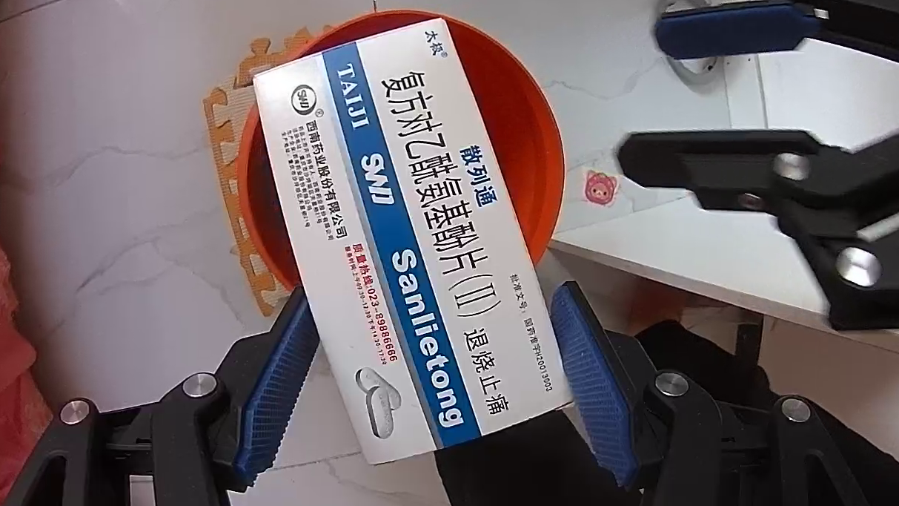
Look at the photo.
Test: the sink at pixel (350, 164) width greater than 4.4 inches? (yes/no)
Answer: No sink in this image
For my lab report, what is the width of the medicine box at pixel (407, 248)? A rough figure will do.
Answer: Around 2 inches
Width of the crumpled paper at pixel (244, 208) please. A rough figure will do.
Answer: No crumpled paper visible
